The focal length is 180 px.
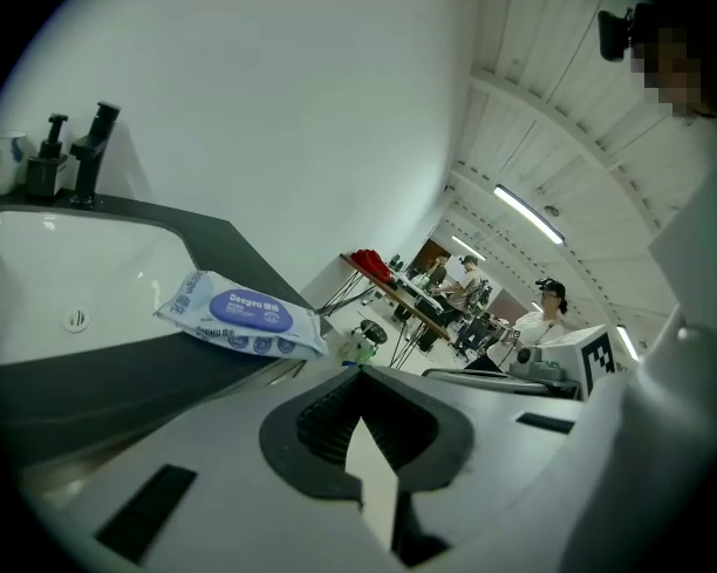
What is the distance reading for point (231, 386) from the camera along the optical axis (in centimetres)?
14.5

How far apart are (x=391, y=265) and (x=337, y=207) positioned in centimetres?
220.4

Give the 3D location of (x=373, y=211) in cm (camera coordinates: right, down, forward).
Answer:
(11.9, -60.2, 134.7)

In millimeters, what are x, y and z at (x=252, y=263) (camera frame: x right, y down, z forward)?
(-245, -53, 370)

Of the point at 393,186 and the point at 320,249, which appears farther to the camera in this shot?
the point at 393,186

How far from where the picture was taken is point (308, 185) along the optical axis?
26.06 inches

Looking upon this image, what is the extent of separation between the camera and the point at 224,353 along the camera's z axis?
166 millimetres

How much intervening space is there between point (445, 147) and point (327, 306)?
2389mm

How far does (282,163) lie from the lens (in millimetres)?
492

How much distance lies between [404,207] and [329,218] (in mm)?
1302

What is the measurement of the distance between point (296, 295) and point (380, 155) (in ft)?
3.259

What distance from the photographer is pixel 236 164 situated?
0.369m

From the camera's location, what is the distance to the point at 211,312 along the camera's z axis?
6.72 inches

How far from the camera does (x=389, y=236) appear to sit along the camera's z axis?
6.987 ft

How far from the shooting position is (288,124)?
39.9 cm

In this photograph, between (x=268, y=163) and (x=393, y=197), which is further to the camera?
(x=393, y=197)

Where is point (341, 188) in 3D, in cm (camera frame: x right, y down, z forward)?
(-8.8, -51.3, 84.5)

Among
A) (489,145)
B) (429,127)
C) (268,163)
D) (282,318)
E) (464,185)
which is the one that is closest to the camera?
(282,318)

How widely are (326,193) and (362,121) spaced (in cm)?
38.1

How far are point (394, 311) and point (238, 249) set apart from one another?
368.1cm

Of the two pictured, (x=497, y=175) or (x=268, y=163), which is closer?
(x=268, y=163)

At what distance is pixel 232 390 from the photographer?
5.80 inches

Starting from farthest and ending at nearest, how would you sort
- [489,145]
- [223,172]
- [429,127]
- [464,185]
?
1. [464,185]
2. [489,145]
3. [429,127]
4. [223,172]
